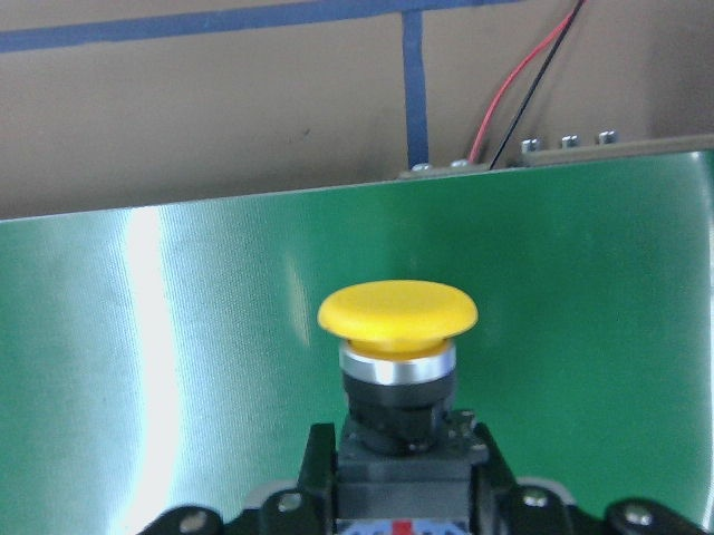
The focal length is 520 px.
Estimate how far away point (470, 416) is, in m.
0.150
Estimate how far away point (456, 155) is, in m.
0.260
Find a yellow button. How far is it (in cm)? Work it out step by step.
Position in the image: (393, 320)
Opposite edges: (318, 319), (476, 319)
Span in pixels = 476 - 318 = 158 px
Real span ≈ 4.5 cm
Distance from the camera = focal length × real span / span in pixels = 520 × 4.5 / 158 = 14.8 cm
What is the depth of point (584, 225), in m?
0.194
